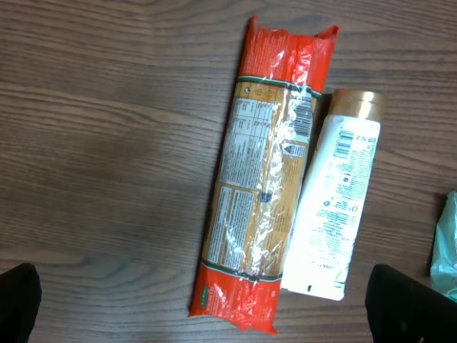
* **longest extent of the tube at (334,189):** 210 mm.
